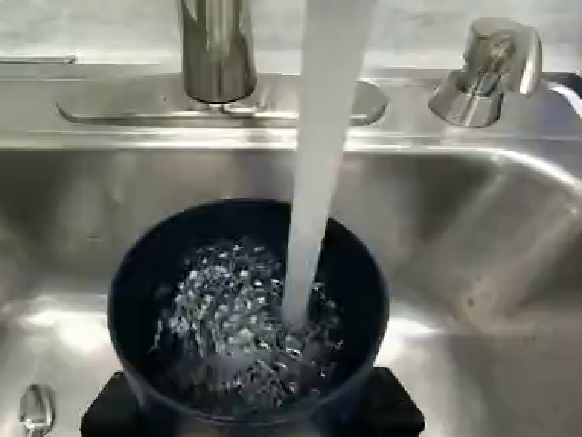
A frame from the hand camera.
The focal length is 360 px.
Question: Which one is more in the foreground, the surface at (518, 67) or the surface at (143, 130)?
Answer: surface at (518, 67)

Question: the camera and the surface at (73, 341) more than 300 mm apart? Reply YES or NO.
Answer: YES.

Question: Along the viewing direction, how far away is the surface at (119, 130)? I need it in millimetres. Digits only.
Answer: 281

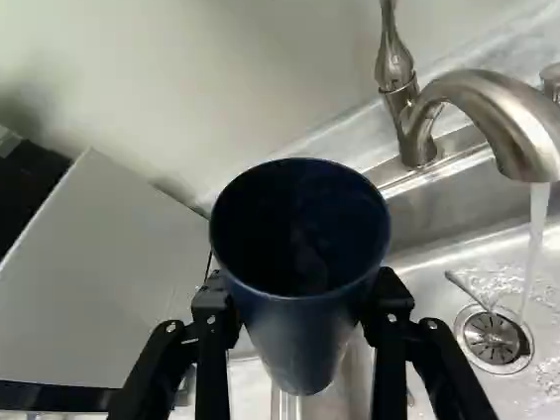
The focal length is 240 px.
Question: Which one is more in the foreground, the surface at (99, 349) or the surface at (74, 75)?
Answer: surface at (99, 349)

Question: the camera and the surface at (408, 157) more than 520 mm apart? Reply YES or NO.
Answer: NO.

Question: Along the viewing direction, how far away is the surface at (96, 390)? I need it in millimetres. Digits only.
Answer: 318

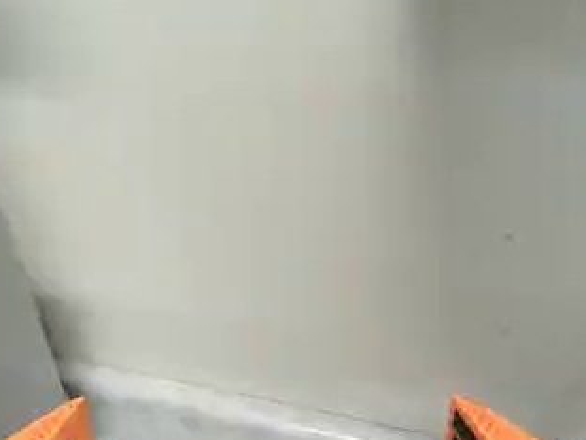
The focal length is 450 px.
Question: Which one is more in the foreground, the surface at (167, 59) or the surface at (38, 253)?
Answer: surface at (167, 59)

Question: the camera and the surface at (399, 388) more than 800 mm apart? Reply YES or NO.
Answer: NO.

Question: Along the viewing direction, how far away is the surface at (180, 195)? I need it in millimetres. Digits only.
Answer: 384

